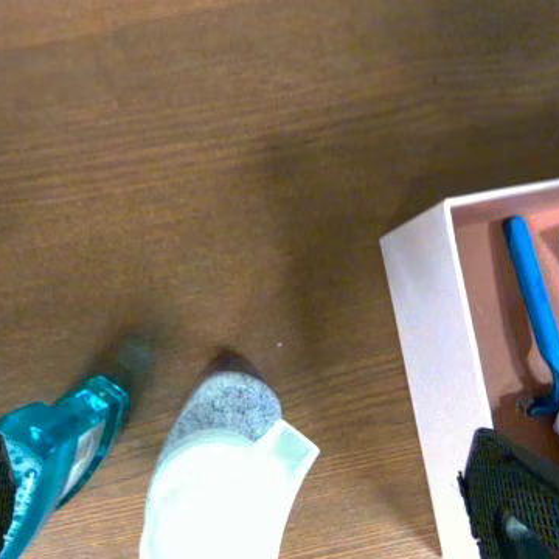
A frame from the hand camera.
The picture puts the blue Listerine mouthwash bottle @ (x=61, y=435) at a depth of 18.4 cm.
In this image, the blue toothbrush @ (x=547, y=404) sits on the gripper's right.
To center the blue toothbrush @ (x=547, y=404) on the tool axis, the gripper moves 17.4 cm right and 11.9 cm down.
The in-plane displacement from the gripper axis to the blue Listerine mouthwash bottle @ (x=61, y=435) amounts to 6.6 cm left and 6.0 cm down.
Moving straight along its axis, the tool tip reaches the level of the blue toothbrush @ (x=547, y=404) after 15.6 cm.
